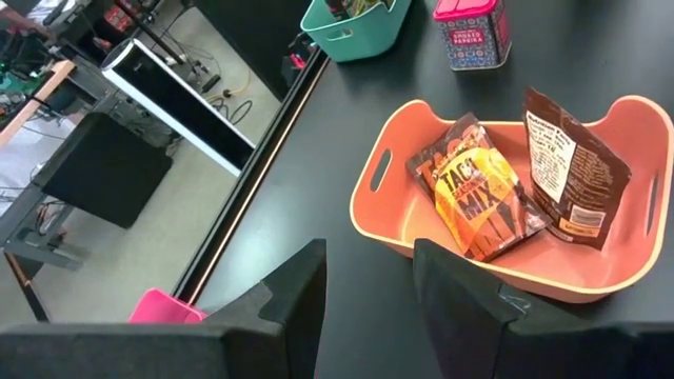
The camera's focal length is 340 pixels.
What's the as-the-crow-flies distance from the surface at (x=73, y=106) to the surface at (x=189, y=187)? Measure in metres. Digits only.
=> 1.538
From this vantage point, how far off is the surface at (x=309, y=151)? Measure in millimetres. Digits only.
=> 494
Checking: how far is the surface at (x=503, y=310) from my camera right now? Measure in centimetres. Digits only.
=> 6.2
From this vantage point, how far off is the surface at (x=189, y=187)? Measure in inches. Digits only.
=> 89.1
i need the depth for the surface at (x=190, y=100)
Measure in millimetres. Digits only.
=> 1289
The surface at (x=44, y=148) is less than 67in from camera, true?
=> nope
